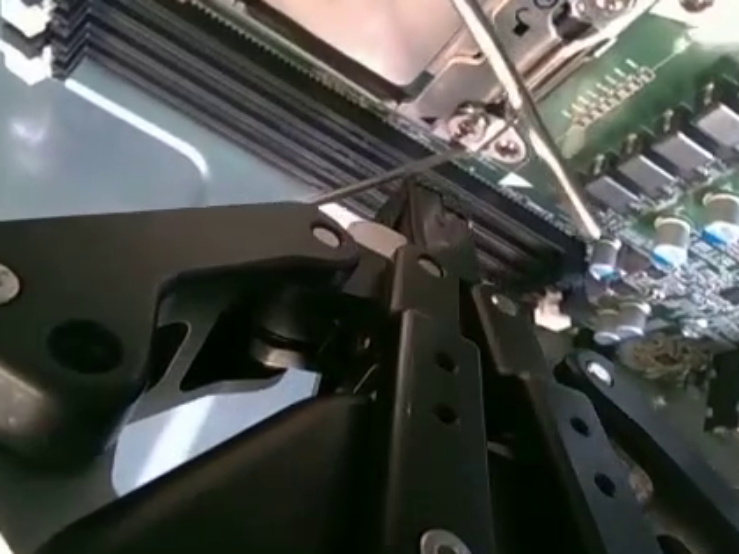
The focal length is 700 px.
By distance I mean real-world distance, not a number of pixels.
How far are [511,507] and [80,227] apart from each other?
6.1cm

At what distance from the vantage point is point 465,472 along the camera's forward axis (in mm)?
75

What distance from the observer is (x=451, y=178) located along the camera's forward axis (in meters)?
0.176

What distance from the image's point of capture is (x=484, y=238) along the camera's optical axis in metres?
0.189

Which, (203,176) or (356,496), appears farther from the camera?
(203,176)

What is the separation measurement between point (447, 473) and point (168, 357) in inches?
1.68

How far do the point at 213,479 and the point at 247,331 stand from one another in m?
0.040

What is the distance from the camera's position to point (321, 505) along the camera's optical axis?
71 mm

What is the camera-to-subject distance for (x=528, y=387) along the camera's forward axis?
0.313 ft

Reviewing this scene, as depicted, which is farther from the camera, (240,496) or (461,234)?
(461,234)

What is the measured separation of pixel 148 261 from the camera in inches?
3.38

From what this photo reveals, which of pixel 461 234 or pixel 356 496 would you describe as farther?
pixel 461 234

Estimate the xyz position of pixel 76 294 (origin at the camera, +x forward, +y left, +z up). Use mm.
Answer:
(76, 31, -2)

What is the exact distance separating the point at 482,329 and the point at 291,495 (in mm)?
50

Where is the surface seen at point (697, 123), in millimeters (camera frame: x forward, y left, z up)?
(124, -61, 28)

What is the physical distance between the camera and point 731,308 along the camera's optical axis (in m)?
0.183

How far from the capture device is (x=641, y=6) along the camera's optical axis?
109 mm

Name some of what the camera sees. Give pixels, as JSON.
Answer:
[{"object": "long lever rod", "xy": [474, 9]}]
